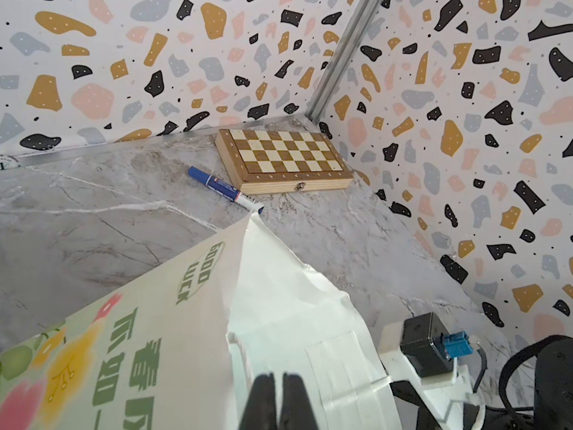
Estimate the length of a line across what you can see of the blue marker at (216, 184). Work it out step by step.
Physical size: about 12.9 cm
Edges: (189, 169), (262, 210)
Apparent size = sqrt((262 - 189)^2 + (210 - 169)^2) = 84 px
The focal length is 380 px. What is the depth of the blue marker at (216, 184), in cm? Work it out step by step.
Depth = focal length * physical size / apparent size = 380 * 12.9 / 84 = 58.4 cm
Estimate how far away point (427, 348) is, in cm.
26.6
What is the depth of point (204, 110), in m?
0.692
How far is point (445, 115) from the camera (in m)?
0.715
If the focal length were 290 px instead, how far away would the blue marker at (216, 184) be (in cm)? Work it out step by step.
Depth = focal length * physical size / apparent size = 290 * 12.9 / 84 = 44.5 cm
